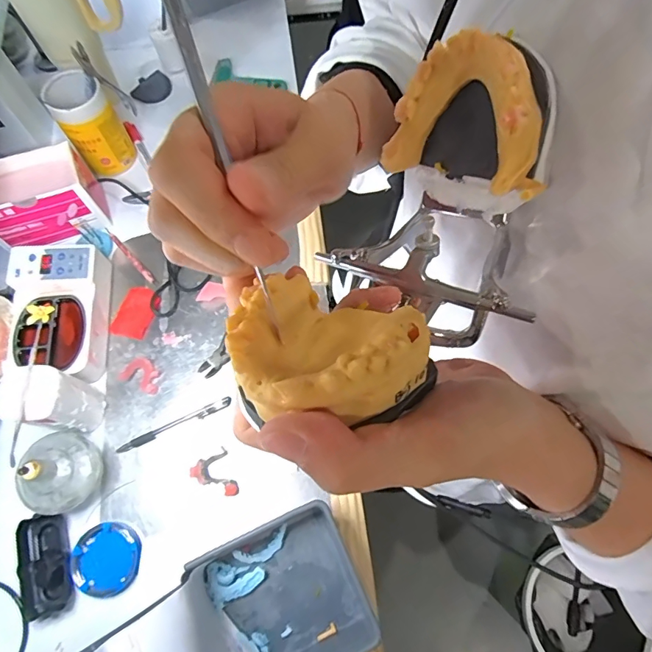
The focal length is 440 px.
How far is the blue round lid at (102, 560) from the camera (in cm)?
52.9
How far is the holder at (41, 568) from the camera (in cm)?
52.0
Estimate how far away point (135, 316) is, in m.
0.647
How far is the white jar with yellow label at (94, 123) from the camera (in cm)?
67.9
